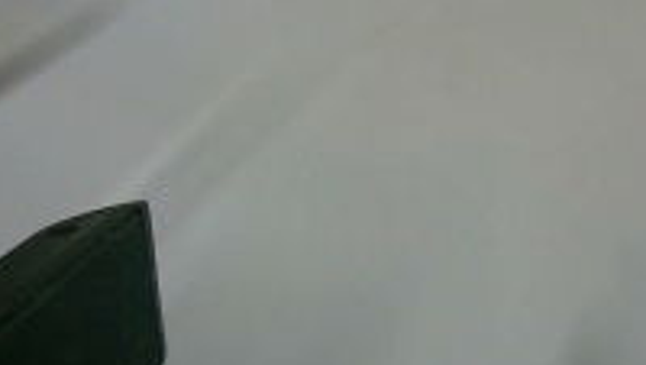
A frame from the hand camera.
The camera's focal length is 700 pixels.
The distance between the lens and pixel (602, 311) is 16 cm.
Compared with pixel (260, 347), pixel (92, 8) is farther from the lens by 8 cm.
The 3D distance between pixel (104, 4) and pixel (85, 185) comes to 7 cm.
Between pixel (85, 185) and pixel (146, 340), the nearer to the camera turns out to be pixel (146, 340).
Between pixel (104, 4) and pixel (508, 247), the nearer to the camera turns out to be pixel (508, 247).
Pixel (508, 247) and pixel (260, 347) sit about 7 cm from each other.
